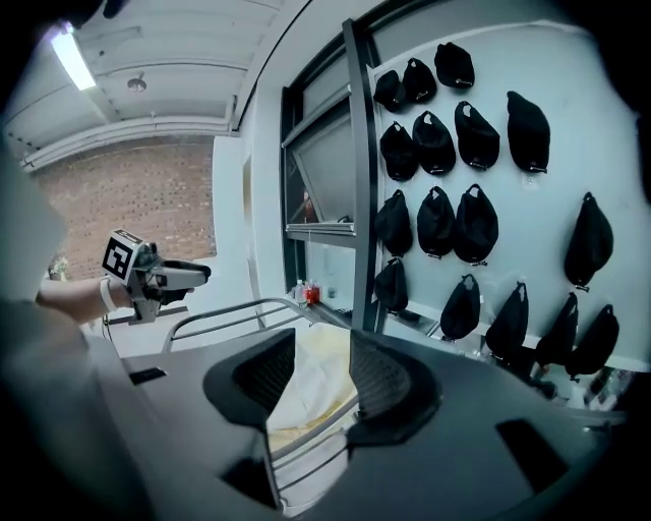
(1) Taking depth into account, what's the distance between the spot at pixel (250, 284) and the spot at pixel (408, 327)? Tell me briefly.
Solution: approx 1.29 m
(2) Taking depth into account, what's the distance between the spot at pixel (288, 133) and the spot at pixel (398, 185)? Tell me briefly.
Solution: approx 1.25 m
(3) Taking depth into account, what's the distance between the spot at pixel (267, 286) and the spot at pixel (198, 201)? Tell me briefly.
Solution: approx 1.63 m
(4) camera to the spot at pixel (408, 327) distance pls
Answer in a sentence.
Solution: It's roughly 0.71 m from the lens.
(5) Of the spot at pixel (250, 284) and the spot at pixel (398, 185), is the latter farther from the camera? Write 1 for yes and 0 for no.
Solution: 0
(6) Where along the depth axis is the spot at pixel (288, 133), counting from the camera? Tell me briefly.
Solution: Roughly 1.24 m from the viewpoint.
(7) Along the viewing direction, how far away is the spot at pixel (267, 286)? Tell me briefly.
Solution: 1.42 m, roughly.
